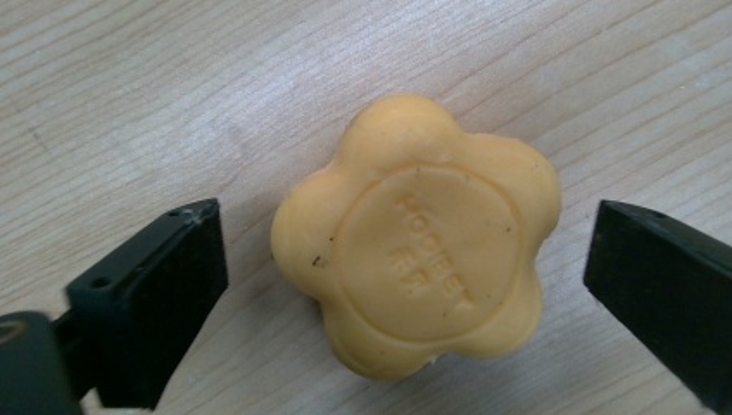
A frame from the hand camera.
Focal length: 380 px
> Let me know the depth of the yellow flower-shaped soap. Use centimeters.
Measured from the camera, the yellow flower-shaped soap is 8 centimeters away.
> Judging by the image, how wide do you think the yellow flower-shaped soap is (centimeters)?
To fit around the yellow flower-shaped soap, the fingers should spread 6 centimeters.
